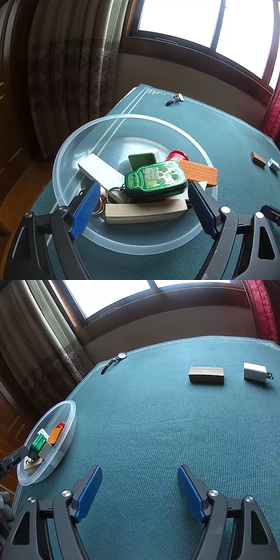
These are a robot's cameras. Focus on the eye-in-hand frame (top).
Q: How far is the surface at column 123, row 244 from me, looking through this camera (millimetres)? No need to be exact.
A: 86 mm
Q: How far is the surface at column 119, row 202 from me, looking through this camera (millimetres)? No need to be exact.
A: 135 mm
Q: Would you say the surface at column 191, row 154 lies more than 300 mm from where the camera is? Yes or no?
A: no
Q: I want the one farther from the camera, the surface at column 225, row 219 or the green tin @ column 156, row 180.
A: the green tin @ column 156, row 180
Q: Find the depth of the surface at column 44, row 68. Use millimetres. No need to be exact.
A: 518 mm
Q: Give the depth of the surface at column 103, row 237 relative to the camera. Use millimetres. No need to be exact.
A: 88 mm
